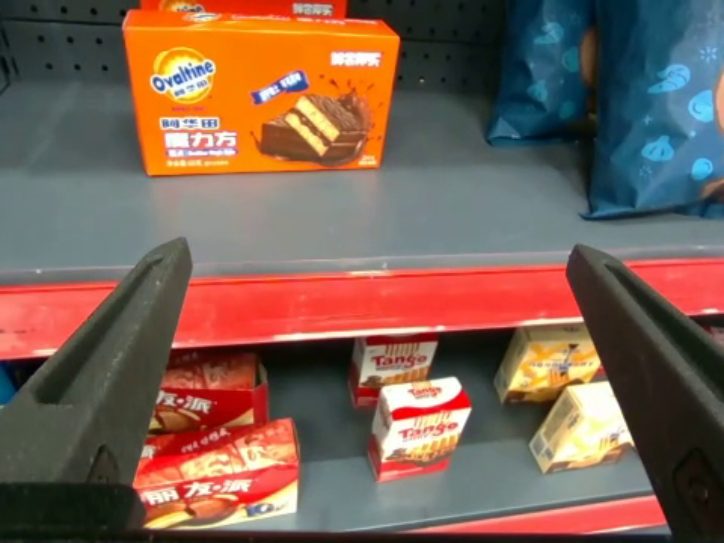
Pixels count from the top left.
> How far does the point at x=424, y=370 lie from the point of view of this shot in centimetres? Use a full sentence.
From where the picture was taken, the point at x=424, y=370 is about 66.0 cm away.
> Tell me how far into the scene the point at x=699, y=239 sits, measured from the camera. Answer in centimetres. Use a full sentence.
Seen from the camera, the point at x=699, y=239 lies at a depth of 34.7 cm.
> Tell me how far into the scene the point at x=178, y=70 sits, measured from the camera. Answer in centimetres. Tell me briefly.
The scene depth at the point at x=178, y=70 is 29.6 cm.
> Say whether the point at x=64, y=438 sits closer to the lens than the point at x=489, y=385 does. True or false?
true
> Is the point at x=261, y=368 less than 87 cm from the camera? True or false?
true
